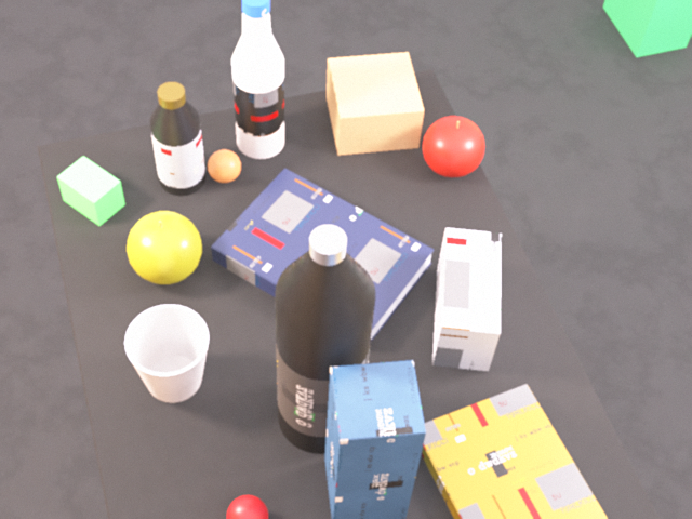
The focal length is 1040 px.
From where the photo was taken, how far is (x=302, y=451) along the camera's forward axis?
42.29 inches

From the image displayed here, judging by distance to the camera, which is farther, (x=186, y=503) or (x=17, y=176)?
(x=17, y=176)

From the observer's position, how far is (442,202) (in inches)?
50.15

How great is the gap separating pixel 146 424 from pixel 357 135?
442 mm

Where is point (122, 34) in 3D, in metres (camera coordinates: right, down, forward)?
(-0.500, -0.505, 2.335)

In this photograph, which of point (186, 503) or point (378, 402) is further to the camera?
point (186, 503)

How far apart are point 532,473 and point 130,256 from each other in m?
0.49

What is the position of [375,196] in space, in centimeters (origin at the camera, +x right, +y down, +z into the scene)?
(3.6, -7.7, 127.5)

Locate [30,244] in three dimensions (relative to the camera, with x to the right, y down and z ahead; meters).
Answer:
(-0.601, -0.028, 1.989)

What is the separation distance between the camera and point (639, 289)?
6.526 feet

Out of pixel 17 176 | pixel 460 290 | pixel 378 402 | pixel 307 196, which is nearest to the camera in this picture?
pixel 378 402

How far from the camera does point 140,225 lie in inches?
45.19

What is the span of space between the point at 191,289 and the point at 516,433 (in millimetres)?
395

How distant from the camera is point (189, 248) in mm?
1145

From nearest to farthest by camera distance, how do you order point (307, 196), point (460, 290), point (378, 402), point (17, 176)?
point (378, 402) < point (460, 290) < point (307, 196) < point (17, 176)

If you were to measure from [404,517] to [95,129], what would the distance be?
1.38m

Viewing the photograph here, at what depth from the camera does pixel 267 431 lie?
1085mm

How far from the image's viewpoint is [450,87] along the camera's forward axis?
2.28m

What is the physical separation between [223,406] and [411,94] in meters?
0.45

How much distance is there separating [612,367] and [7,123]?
130.8 cm

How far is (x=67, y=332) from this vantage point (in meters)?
1.88

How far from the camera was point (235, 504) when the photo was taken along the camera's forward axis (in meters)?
1.00

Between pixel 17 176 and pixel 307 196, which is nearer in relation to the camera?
pixel 307 196
